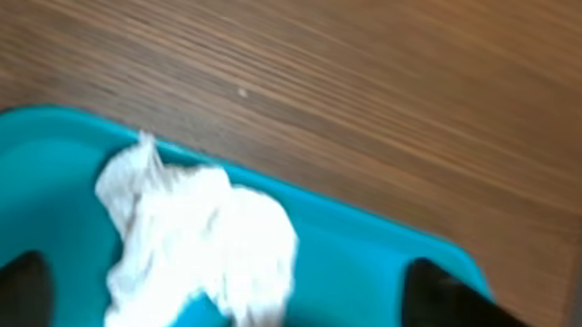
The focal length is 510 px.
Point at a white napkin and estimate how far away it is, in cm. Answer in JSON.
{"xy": [207, 235], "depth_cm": 23.2}
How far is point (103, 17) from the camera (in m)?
0.245
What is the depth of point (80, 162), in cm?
23.3
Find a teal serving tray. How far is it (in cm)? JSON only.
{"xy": [7, 201], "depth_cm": 22.1}
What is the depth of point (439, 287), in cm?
8.0
